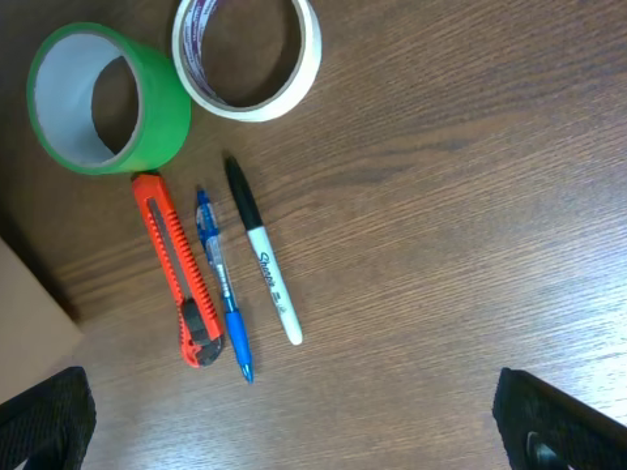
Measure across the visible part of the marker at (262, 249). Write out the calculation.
Real size ≈ 13.9 cm
Opposite edges: (227, 157), (299, 344)
Apparent size = √((299 - 227)² + (344 - 157)²) = 200 px
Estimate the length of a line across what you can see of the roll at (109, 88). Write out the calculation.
Real size ≈ 8.4 cm
Opposite edges: (109, 29), (109, 172)
Apparent size = 172 - 29 = 143 px
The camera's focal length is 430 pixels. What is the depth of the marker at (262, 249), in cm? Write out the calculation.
Distance from the camera = focal length · real size / apparent size = 430 · 13.9 / 200 = 29.9 cm
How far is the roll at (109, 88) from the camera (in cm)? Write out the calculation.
Distance from the camera = focal length · real size / apparent size = 430 · 8.4 / 143 = 25.3 cm
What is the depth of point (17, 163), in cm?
34.4
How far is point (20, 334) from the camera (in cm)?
30.6
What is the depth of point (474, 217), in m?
0.26
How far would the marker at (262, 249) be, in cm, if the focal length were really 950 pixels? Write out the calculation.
Distance from the camera = focal length · real size / apparent size = 950 · 13.9 / 200 = 66.0 cm
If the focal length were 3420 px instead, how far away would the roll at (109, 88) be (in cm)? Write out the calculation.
Distance from the camera = focal length · real size / apparent size = 3420 · 8.4 / 143 = 200.9 cm
